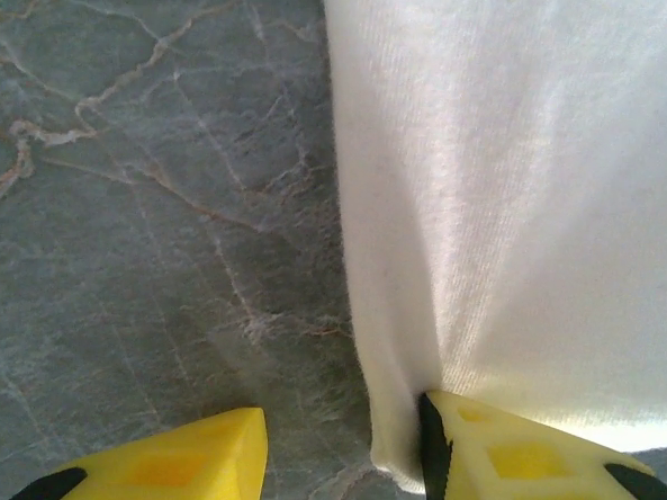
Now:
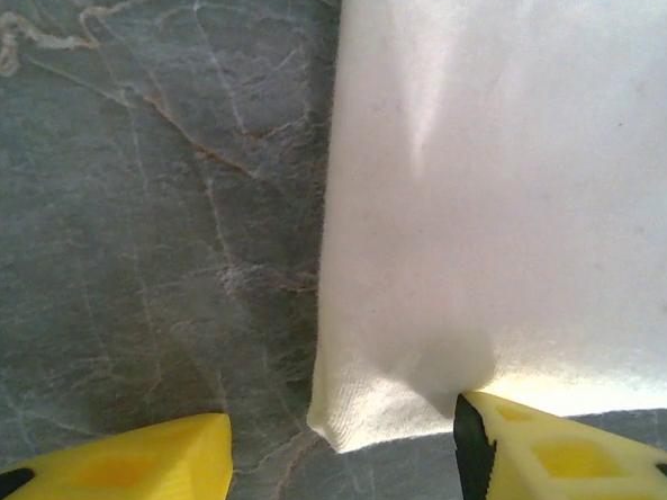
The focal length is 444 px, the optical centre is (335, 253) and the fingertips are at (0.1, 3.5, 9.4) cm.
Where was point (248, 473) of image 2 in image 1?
out of view
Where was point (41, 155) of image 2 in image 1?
[66, 241]
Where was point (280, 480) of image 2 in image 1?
out of view
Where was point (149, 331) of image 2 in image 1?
[186, 385]
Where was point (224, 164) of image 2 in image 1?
[228, 223]
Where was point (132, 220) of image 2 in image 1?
[153, 287]
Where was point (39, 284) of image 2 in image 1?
[86, 352]
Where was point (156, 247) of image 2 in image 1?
[179, 308]
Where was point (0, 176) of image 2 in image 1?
[38, 264]
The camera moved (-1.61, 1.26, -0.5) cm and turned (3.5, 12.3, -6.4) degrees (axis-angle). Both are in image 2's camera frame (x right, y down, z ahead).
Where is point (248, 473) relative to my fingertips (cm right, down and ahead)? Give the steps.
Match in image 1: out of view, so can't triangulate
Estimated depth ~ 9.6 cm
Right of the camera = (x - centre x) * depth / focal length = (248 - 335) * 9.6 / 444 = -1.9 cm
Down from the camera = (y - centre y) * depth / focal length = (473 - 253) * 9.6 / 444 = 4.8 cm
From the fingertips = (right, down, depth) - fingertips = (-1.9, 4.8, 9.6) - (0.1, 3.5, 9.4) = (-2.0, 1.3, 0.2) cm
Would the fingertips close on that exact spot? maybe
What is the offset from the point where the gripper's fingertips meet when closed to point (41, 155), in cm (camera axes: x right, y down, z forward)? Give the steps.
Match in image 1: (66, 241)
Lens distortion: small
Corrected for the turn = (66, 241) rotated by (-3.5, -12.3, 6.4) degrees = (-83, 227)
Shift in x = -83 - 41 = -124 px
Pixels from centre = -83 - 335 = -418 px
Depth = (focal length * move right - pixels from centre * move ahead) / shift = (444 * (-1.61) - (-418) * (-0.5)) / (-124) = (-714.84 - 209) / (-124) = -923.84 / (-124) = 7.5 cm
Right of the camera = (x - centre x) * depth / focal length = (41 - 335) * 7.5 / 444 = -5.0 cm
Down from the camera = (y - centre y) * depth / focal length = (155 - 253) * 7.5 / 444 = -1.7 cm
From the fingertips = (right, down, depth) - fingertips = (-5.0, -1.7, 7.5) - (0.1, 3.5, 9.4) = (-5.1, -5.2, -1.9) cm
Would the fingertips close on that exact spot? no
